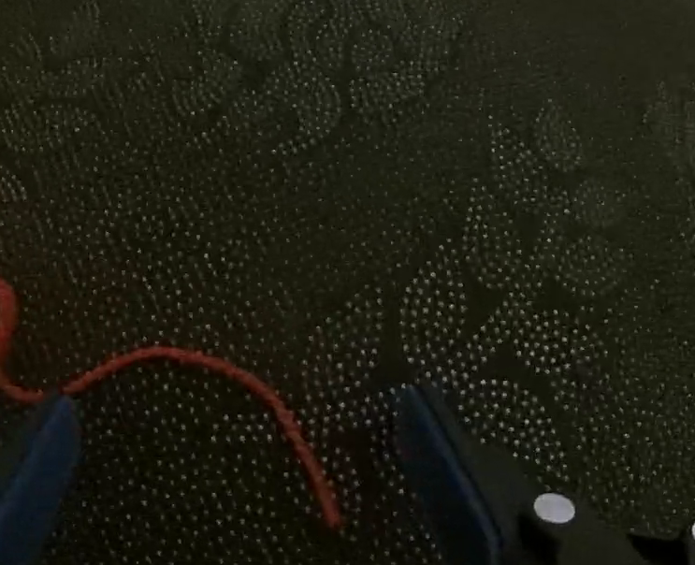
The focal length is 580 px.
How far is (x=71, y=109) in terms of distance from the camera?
0.505 feet

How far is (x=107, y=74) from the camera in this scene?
161 millimetres

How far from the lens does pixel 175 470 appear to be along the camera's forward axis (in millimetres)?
119

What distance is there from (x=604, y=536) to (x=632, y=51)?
0.625 ft

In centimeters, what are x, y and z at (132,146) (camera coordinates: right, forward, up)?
(-6.0, 15.1, 3.9)

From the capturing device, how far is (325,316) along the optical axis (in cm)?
13.8

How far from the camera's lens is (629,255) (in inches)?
6.17

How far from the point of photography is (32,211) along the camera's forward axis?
13.9cm

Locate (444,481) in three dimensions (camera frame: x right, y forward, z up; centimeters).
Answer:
(1.8, 9.7, -3.5)

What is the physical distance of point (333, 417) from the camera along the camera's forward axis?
0.129 m

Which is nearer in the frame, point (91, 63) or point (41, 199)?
point (41, 199)

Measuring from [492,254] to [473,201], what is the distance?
0.016 m

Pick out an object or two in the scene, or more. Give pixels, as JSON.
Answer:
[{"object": "red cord", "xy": [153, 353]}]

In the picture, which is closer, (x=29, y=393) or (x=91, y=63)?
(x=29, y=393)

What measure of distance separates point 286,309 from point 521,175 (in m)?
0.080

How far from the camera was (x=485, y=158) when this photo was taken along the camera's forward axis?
0.163m

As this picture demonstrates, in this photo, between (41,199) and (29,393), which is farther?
(41,199)

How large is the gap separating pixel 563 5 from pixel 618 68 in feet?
0.118
